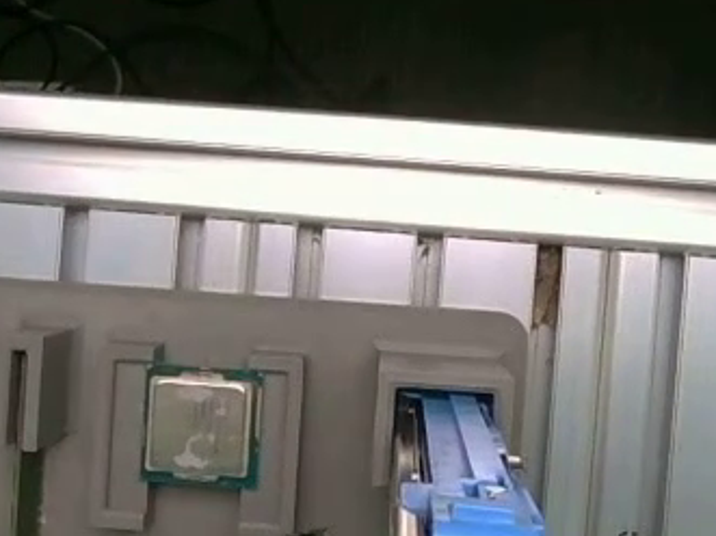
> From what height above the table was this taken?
It's 0.28m up.
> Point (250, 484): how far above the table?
Its height is 0.02m.
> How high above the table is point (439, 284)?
It's 0.00m up.
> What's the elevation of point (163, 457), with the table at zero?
Its height is 0.02m.
